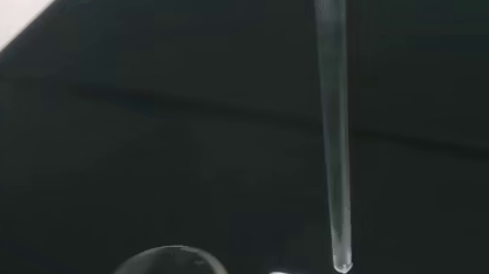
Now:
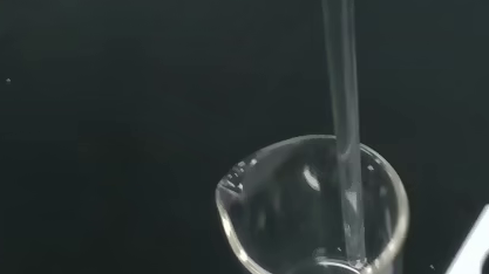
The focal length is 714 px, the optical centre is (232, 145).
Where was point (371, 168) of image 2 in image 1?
[201, 261]
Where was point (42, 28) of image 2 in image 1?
out of view
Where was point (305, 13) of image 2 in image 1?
[139, 178]
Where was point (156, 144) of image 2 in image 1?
out of view
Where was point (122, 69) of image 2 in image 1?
out of view
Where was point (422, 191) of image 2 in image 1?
out of view
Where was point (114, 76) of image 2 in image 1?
out of view
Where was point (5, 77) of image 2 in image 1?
out of view
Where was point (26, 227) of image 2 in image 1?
out of view
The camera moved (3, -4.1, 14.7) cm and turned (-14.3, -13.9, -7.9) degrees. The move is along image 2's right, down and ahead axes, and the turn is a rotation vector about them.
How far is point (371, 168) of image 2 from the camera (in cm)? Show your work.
Match in image 1: (201, 261)
Lens distortion: small
Corrected for the turn = (201, 261) rotated by (14.3, 13.9, 7.9) degrees = (373, 89)
Disparity in y = 89 − 168 = -79 px
Pixels from centre = 89 − 145 = -56 px
Depth = (focal length × move down − pixels from centre × move ahead) ÷ disparity = (714 × (-4.1) − (-56) × 14.7) ÷ (-79) = (-2927.4 − (-823.2)) ÷ (-79) = -2104.2 ÷ (-79) = 26.6 cm
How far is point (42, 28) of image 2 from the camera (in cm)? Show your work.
Match in image 1: out of view, so can't triangulate
Estimated depth ≈ 50.4 cm
